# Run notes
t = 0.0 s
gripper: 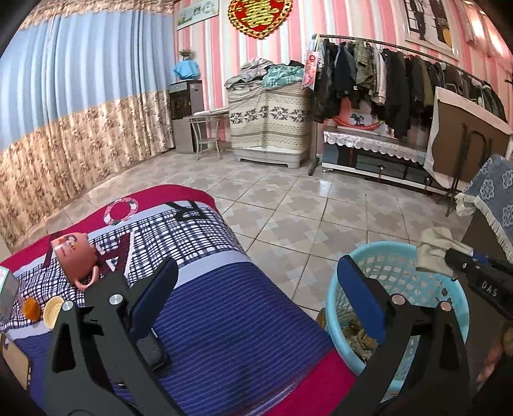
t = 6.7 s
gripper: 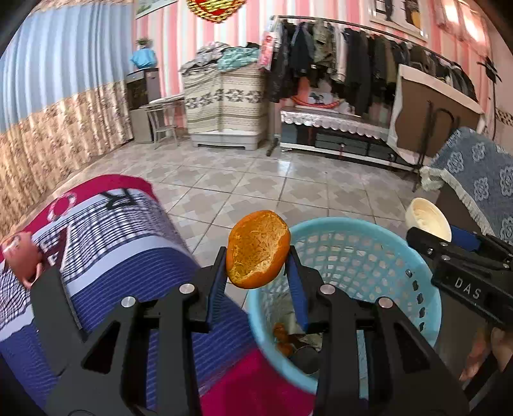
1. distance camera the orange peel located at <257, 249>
0.3 feet
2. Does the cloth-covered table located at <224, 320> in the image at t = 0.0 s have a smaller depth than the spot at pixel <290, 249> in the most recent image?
no
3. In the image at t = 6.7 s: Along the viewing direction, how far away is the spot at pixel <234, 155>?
5.9 feet
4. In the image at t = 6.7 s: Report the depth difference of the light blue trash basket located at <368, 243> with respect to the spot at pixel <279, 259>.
0.6 feet
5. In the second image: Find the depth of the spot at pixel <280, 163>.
5.4 feet
